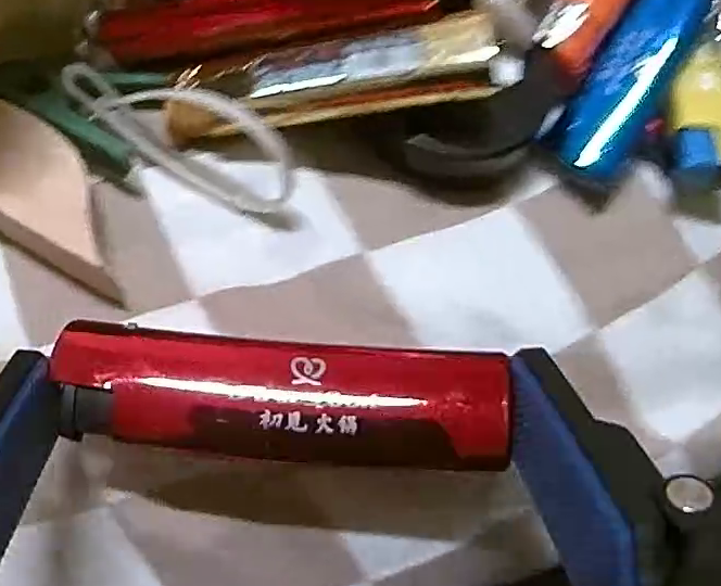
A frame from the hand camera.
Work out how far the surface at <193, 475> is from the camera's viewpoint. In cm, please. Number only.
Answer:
10.5
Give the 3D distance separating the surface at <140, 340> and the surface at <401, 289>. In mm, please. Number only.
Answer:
46
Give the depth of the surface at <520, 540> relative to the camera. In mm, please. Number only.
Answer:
112
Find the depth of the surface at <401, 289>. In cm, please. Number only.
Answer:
11.9
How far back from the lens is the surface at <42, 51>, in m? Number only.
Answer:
0.121
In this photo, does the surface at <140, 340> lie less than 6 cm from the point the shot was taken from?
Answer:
no
